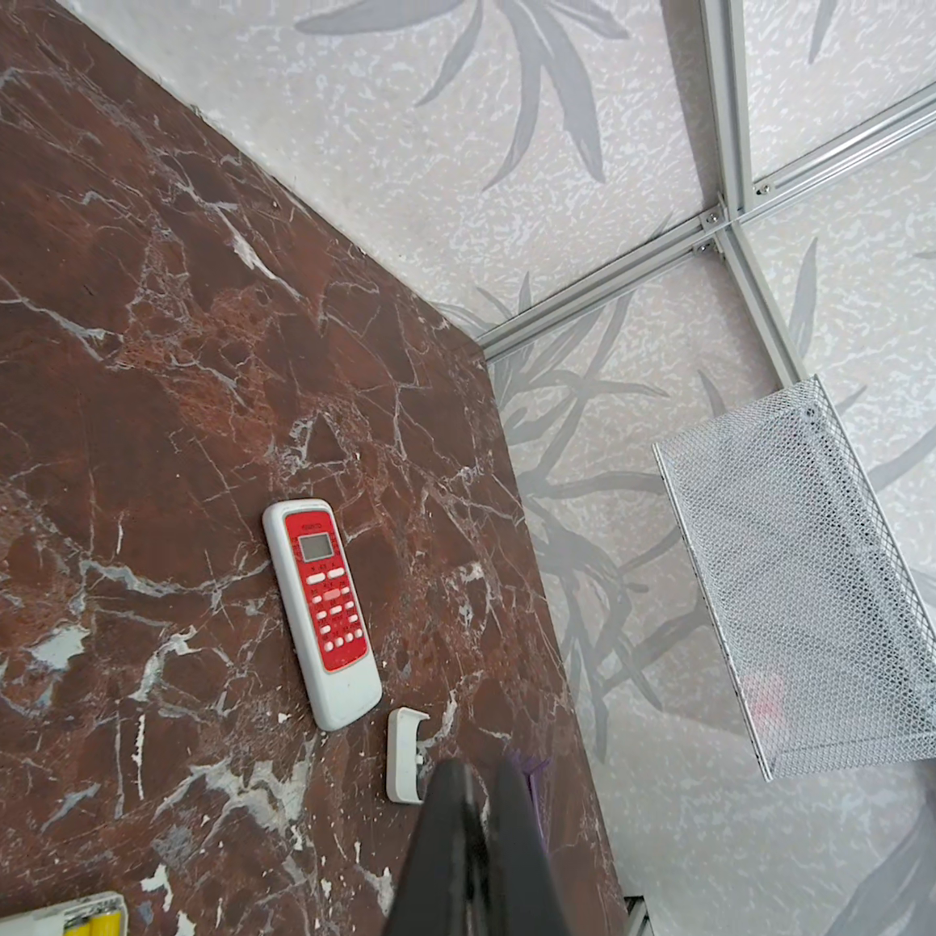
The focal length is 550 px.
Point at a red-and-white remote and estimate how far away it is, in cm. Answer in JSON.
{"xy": [327, 623], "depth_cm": 33.6}
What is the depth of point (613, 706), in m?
0.718
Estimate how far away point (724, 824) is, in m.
0.642
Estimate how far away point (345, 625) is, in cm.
35.2
